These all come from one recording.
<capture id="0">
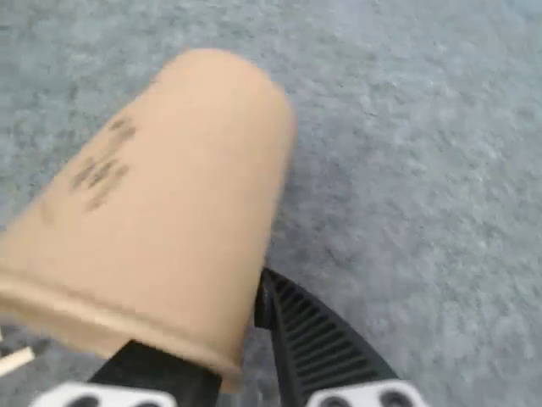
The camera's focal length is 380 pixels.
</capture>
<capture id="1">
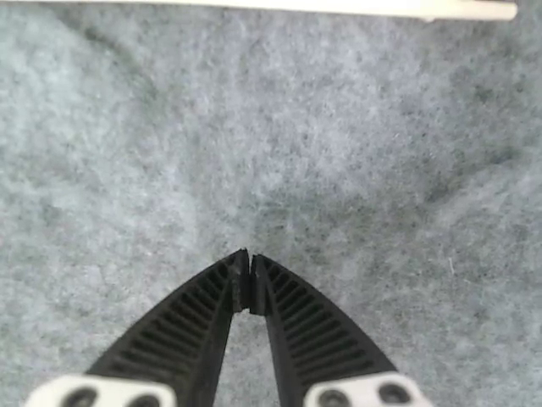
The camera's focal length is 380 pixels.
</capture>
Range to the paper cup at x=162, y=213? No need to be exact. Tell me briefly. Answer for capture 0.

Looks like 8 cm.

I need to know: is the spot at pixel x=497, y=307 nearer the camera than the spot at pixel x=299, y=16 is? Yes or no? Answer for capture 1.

No

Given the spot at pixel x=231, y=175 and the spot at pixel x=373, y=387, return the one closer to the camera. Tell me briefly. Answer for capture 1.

Closer: the spot at pixel x=373, y=387

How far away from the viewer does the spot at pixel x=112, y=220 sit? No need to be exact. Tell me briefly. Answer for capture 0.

About 8 cm.

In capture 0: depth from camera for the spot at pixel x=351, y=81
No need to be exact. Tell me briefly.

Maybe 20 cm.

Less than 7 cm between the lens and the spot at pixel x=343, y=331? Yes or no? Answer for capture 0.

No

